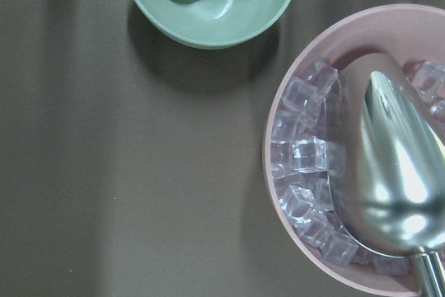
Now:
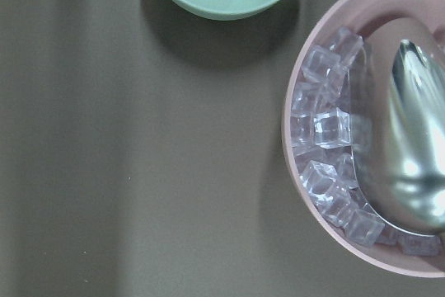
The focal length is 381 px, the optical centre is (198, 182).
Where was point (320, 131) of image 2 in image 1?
[298, 157]
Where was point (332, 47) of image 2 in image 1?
[310, 77]
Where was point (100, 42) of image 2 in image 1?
[87, 66]
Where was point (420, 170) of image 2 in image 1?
[390, 196]
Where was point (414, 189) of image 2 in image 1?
[385, 214]
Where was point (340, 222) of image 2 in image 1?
[318, 242]
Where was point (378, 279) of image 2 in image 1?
[354, 295]
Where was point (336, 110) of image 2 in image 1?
[313, 137]
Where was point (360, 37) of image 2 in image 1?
[335, 69]
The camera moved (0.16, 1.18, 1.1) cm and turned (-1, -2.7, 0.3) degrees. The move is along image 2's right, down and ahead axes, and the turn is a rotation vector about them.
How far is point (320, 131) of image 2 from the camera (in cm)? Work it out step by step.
In image 1: (298, 157)
Lens distortion: small
Without the rotation = (298, 157) rotated by (1, 2.7, -0.3) degrees = (317, 149)
Parallax in y = 149 - 131 = 18 px
Pixels from centre = 149 - 182 = -33 px
Depth = (focal length * move down - pixels from centre * move ahead) / parallax = (381 * 1.18 - (-33) * 1.1) / 18 = (449.58 - (-36.3)) / 18 = 485.88 / 18 = 27.0 cm
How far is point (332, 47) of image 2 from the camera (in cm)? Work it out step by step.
In image 1: (310, 77)
Lens distortion: small
Without the rotation = (310, 77) rotated by (1, 2.7, -0.3) degrees = (330, 68)
Parallax in y = 68 - 47 = 21 px
Pixels from centre = 68 - 182 = -114 px
Depth = (focal length * move down - pixels from centre * move ahead) / parallax = (381 * 1.18 - (-114) * 1.1) / 21 = (449.58 - (-125.4)) / 21 = 574.98 / 21 = 27.4 cm
